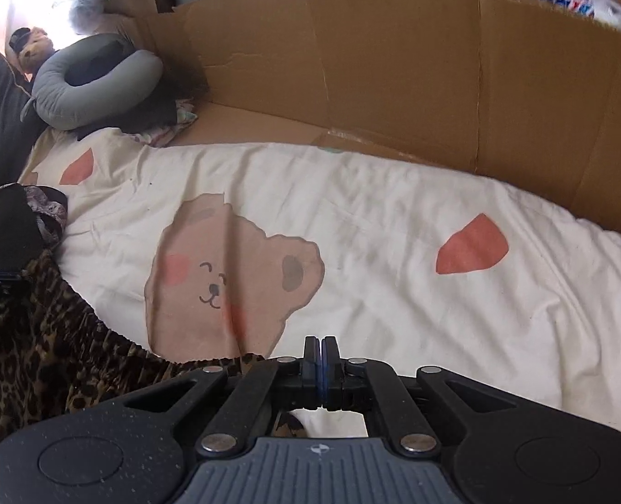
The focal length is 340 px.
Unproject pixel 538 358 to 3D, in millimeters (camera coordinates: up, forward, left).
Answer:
(-79, 201, -169)

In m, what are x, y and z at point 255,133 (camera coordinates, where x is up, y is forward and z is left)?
(0.186, 0.507, 0.087)

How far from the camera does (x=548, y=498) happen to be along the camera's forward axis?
3.2 centimetres

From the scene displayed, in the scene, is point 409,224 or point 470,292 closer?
point 470,292

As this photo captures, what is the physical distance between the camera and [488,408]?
0.07 m

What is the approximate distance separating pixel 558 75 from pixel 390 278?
234mm

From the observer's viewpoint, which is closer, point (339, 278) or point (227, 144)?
point (339, 278)

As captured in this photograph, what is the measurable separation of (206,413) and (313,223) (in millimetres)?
275

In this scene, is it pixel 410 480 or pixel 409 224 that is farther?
pixel 409 224

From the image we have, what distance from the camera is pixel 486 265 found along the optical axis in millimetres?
267

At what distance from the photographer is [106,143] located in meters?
0.47

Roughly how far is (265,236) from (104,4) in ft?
2.18

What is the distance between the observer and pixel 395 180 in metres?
0.35

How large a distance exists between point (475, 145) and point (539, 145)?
2.98 inches

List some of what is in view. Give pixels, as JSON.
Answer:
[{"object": "leopard-print garment", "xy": [28, 365]}]

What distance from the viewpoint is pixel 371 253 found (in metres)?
0.30

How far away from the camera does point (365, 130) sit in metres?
0.43

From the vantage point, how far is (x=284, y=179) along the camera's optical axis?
38.6cm
